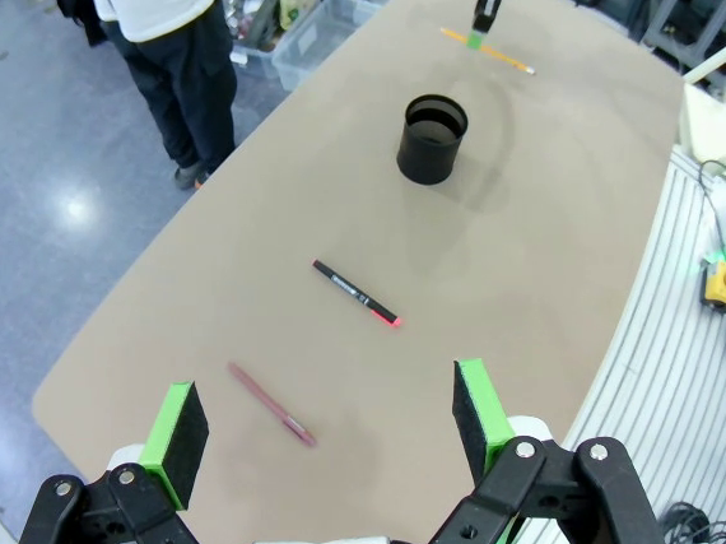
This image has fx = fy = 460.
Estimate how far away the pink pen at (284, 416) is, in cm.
55.7
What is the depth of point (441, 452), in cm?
50.4
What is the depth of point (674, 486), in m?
0.561
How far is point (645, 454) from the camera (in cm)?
59.2
